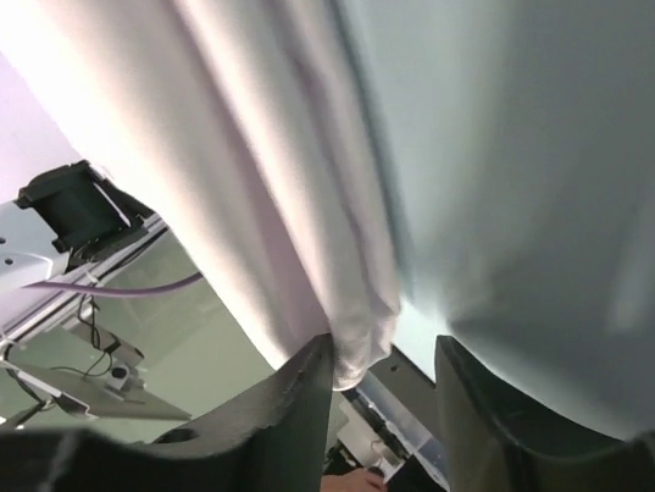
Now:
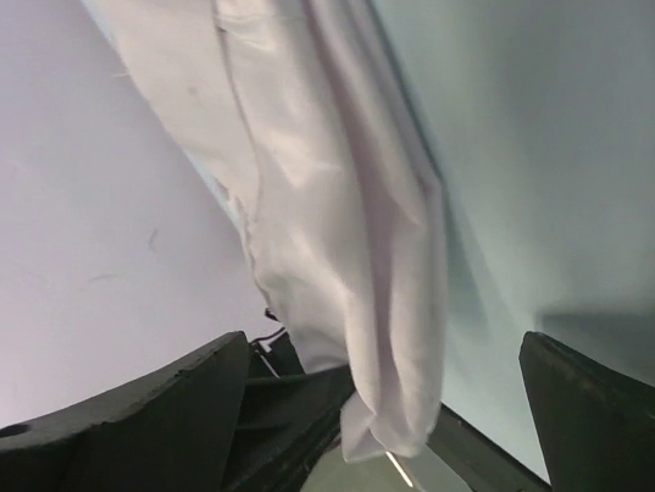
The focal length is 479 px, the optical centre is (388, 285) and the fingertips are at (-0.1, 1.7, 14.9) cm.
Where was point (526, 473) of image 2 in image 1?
[405, 360]
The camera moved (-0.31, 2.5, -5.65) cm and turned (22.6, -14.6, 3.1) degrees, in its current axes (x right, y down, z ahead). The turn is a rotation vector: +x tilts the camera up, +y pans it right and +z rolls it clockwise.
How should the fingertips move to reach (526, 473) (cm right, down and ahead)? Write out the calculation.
In image 1: (405, 360)
Lens distortion: small
With the camera's turn undone = (405, 360) rotated by (-22.6, 14.6, -3.1) degrees = (557, 584)
Disparity in y = 584 - 473 = 111 px
Pixels from centre = 584 - 285 = 299 px
Depth = (focal length × move down - pixels from centre × move ahead) / disparity = (479 × 2.5 - 299 × (-5.65)) / 111 = (1197.5 - (-1689.35)) / 111 = 2886.85 / 111 = 26.0 cm
Right of the camera = (x - centre x) × depth / focal length = (526 - 388) × 26.0 / 479 = 7.5 cm
Down from the camera = (y - centre y) × depth / focal length = (473 - 285) × 26.0 / 479 = 10.2 cm
Offset = (right, down, depth) - fingertips = (7.5, 10.2, 26.0) - (-0.1, 1.7, 14.9) = (7.6, 8.5, 11.1) cm
Would closing now pinch that exact spot? no
